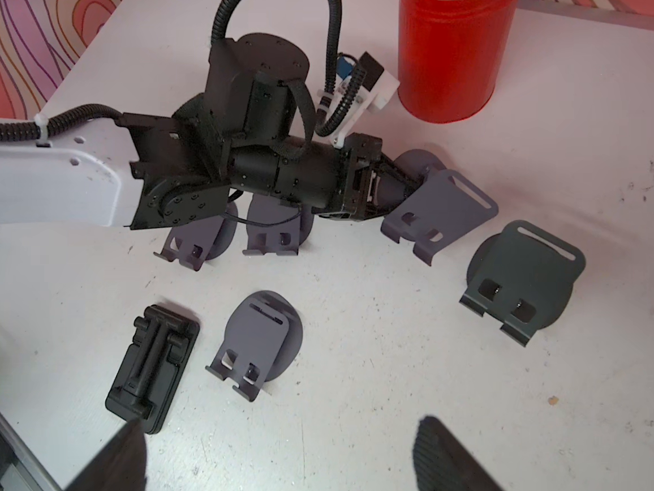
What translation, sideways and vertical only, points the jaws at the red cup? 14.7 cm to the right / 7.9 cm up
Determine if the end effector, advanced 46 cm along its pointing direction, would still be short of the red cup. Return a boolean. false
